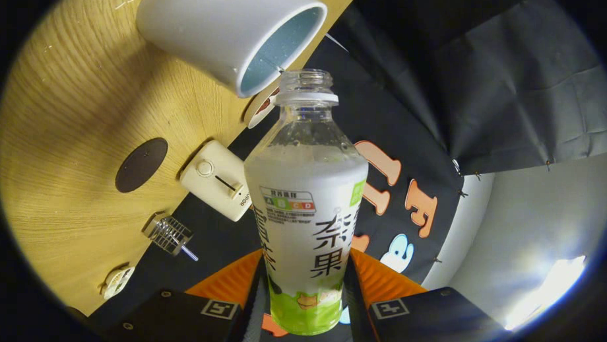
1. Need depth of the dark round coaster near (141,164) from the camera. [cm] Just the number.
23.0
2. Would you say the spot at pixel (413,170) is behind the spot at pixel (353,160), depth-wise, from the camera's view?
yes
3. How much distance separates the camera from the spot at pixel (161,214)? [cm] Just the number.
41.8
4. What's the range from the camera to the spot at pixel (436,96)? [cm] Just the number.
89.5
